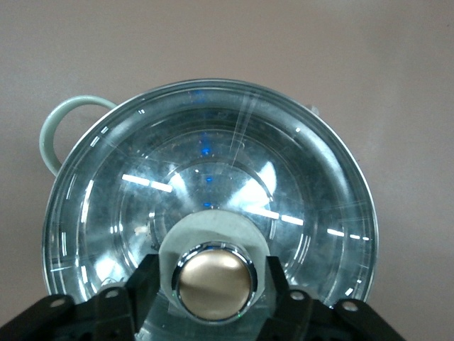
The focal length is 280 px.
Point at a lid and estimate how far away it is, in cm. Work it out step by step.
Pixel: (189, 147)
Opposite edges: (52, 189), (369, 193)
Size in the image = √((369 - 52)² + (193 - 189)²) = 317 px
Physical size ≈ 21.6 cm
Depth = focal length × physical size / size in the image = 280 × 21.6 / 317 = 19.1 cm
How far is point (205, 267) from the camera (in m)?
0.136
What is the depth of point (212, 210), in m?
0.162
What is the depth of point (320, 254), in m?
0.211
